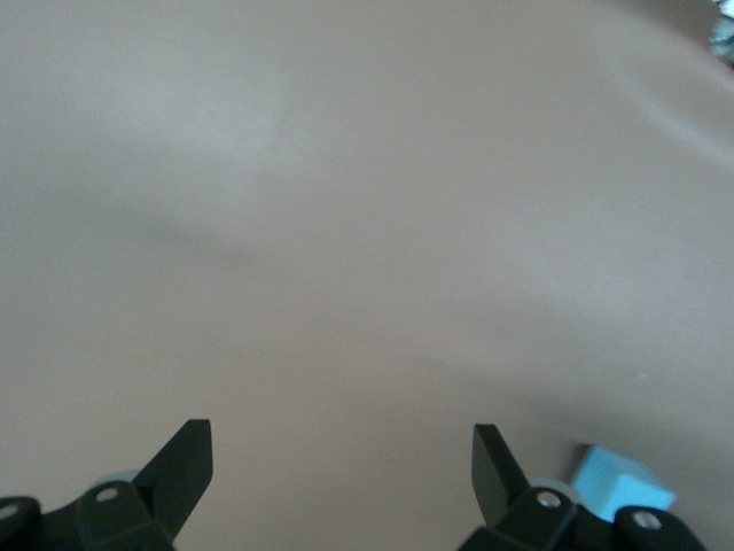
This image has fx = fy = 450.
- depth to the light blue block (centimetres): 46
